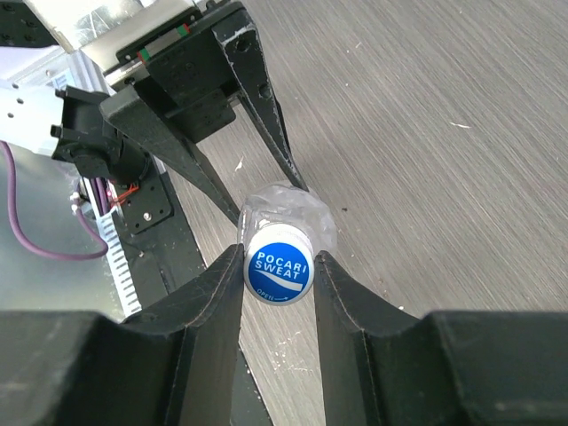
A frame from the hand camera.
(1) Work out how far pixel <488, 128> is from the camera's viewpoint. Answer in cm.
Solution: 42.6 centimeters
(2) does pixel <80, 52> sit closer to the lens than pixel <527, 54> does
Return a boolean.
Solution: false
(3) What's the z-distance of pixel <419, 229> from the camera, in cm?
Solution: 41.2 centimeters
